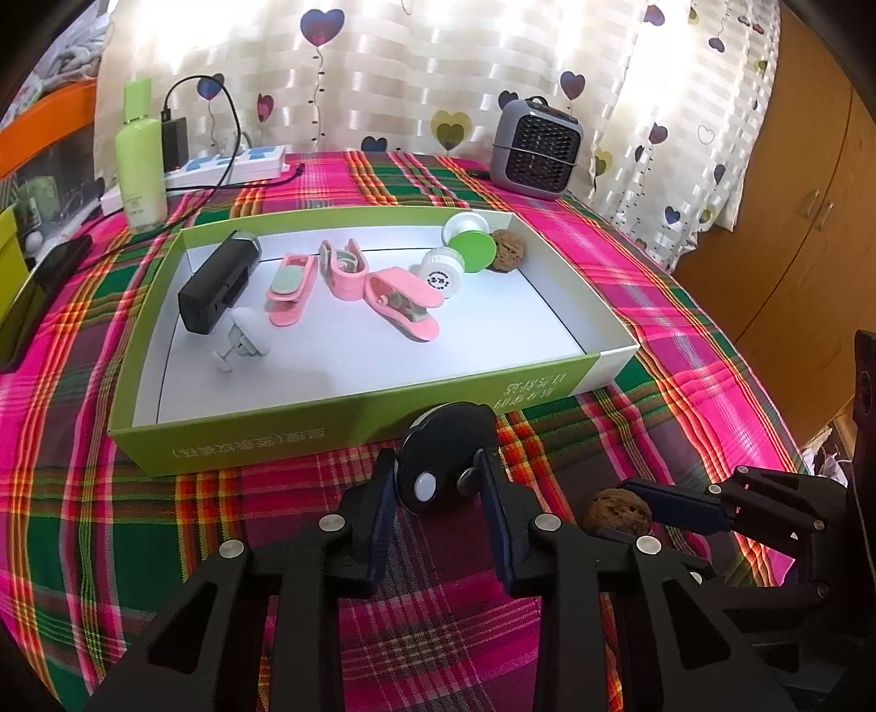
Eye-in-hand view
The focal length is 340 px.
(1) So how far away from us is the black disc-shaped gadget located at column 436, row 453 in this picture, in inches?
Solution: Around 4.3 in.
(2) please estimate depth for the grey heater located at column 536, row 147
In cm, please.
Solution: Looks like 34.3 cm.
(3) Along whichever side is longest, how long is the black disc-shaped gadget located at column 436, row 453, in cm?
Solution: It's 4.2 cm long.
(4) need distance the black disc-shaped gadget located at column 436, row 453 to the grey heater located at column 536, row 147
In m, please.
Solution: My estimate is 0.408 m.
